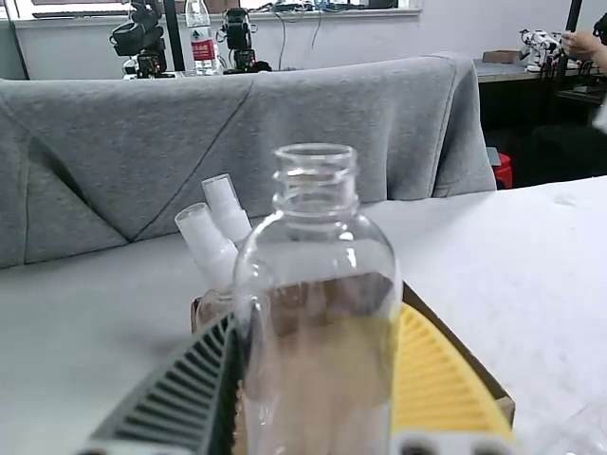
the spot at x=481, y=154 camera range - 48 centimeters
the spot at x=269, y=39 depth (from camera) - 206 centimeters
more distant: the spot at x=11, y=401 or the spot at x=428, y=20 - the spot at x=428, y=20
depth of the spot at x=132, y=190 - 39 centimeters
